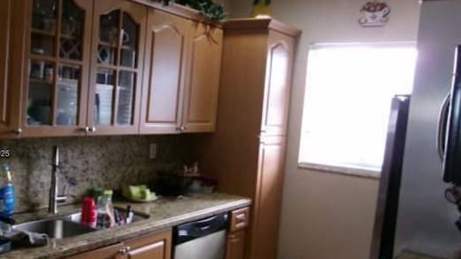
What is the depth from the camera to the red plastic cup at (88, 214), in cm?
270.5
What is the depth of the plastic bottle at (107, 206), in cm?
280.5
